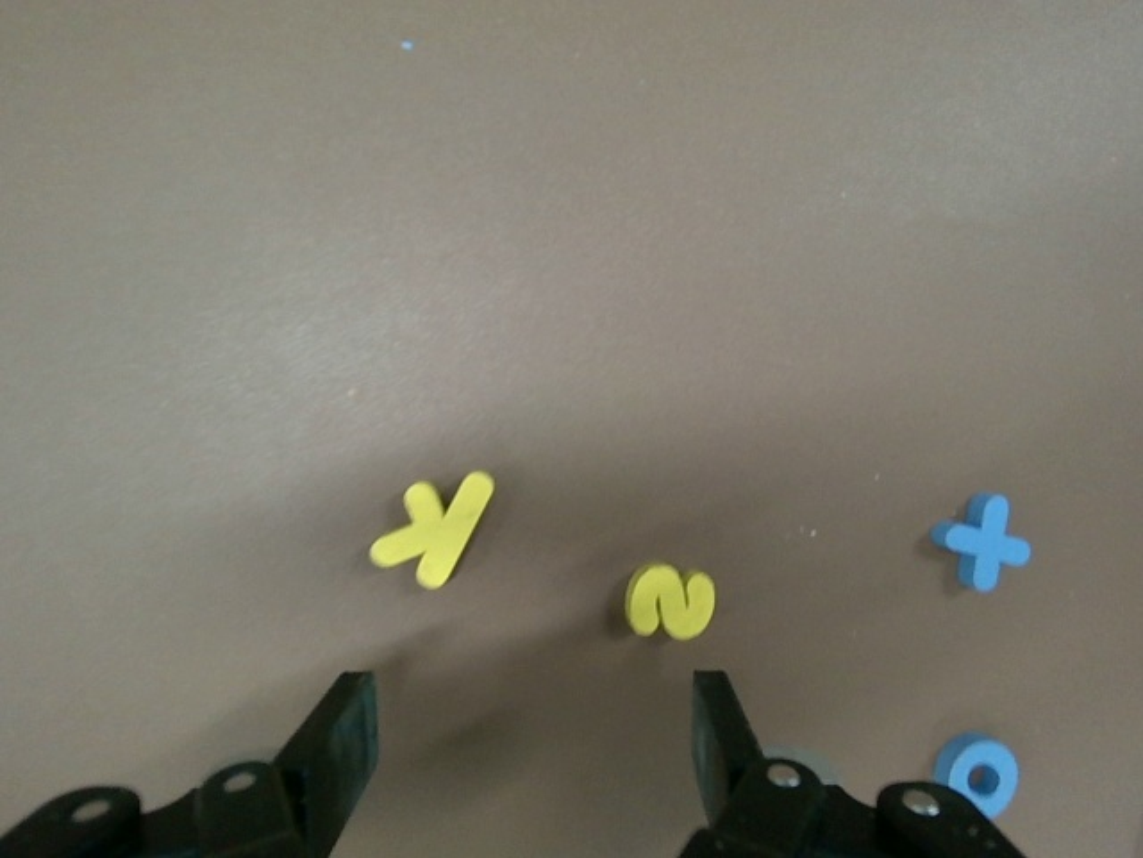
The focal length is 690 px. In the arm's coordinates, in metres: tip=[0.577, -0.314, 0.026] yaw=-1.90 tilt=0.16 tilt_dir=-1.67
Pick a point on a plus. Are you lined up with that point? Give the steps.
Plus: pixel (979, 540)
Going straight down, the gripper lands at: (522, 650)
Gap right in the picture ≈ 0.142 m
Gap up in the picture ≈ 0.024 m
Picture right, in the arm's axes = (cos(yaw), sin(yaw)) = (cos(-1.90), sin(-1.90)) = (-0.323, -0.946)
Picture up, in the arm's axes = (-sin(yaw), cos(yaw)) = (0.946, -0.323)
Move = gap right * picture right + gap up * picture up = 0.142 * (-0.323, -0.946) + 0.024 * (0.946, -0.323) = (-0.023, -0.142) m
Target = tip + move = (0.577, -0.314) + (-0.023, -0.142) = (0.554, -0.456) m
Distance to move = sqrt((-0.023)^2 + (-0.142)^2) = 0.144 m
Lined up (within 0.02 m)? 0.144 >= 0.02, so no
